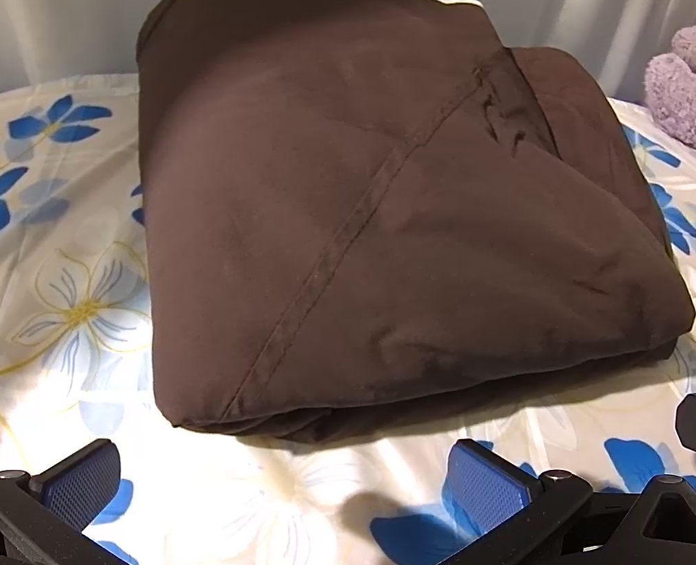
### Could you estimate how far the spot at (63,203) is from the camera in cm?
34.7

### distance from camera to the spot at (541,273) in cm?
22.1

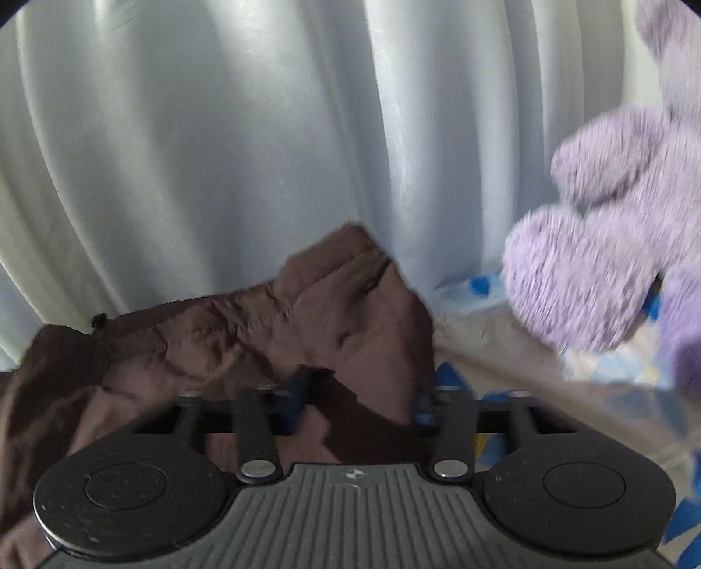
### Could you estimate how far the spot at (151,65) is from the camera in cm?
15.7

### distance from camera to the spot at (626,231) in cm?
14.2

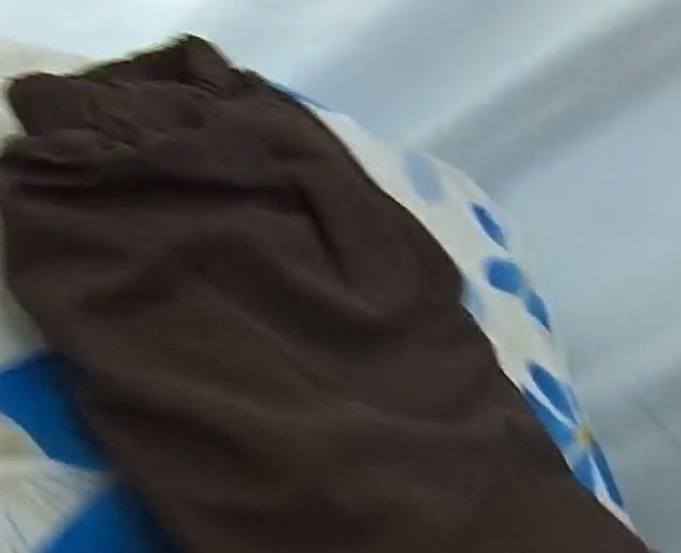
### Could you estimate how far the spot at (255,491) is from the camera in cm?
16.6

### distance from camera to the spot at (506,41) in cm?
45.5

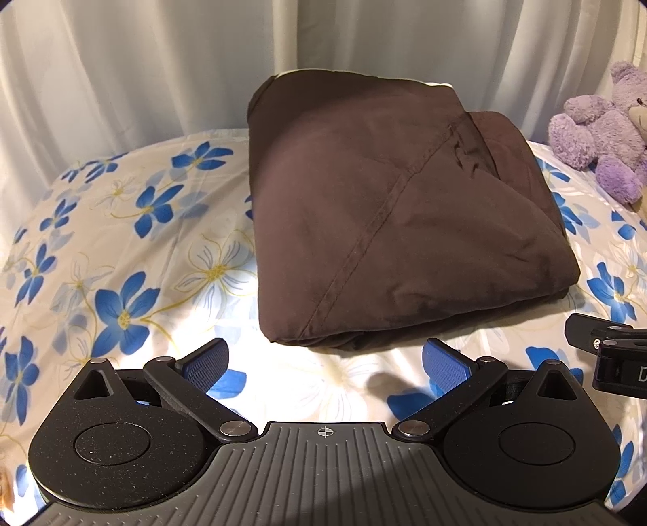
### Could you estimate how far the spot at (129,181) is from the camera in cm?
41.7

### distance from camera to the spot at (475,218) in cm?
20.9

